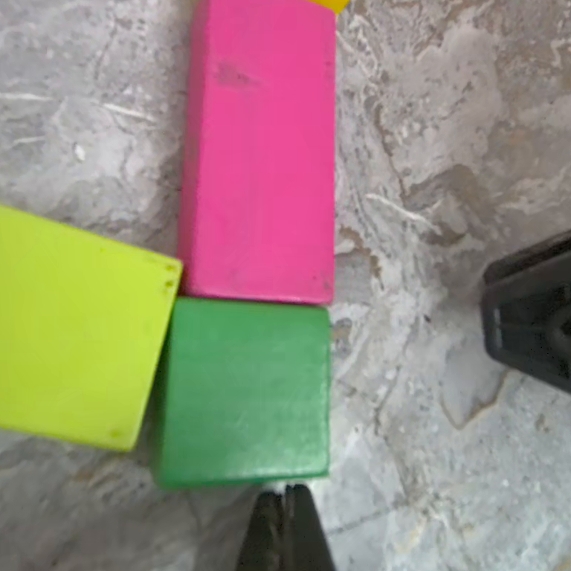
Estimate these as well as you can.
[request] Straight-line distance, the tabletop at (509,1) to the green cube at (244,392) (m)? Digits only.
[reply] 0.135
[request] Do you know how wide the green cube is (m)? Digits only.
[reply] 0.031
